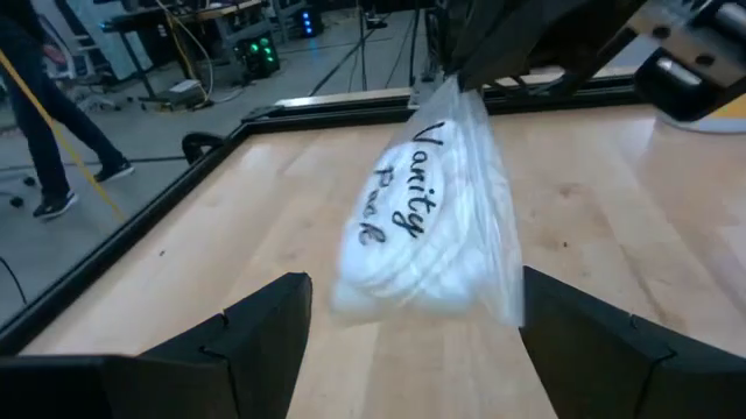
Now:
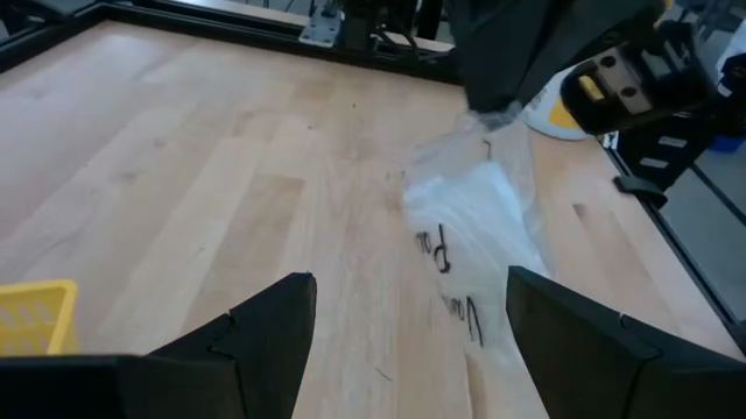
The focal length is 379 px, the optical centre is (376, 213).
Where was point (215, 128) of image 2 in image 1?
[352, 201]
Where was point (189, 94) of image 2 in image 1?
[324, 177]
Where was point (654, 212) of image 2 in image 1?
out of view
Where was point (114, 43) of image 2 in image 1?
[259, 151]
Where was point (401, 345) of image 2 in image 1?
hidden
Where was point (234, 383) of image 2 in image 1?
on the gripper
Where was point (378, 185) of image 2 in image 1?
[525, 225]
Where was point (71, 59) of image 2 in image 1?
[232, 171]
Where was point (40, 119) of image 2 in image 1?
[217, 222]
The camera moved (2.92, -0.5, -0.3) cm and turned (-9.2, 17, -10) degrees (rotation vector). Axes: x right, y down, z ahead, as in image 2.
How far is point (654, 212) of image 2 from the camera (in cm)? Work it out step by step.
Match in image 1: out of view, so can't triangulate
Depth ≈ 41.6 cm
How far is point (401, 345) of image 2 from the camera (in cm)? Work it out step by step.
Match in image 1: hidden, so can't triangulate
Depth ≈ 25.4 cm
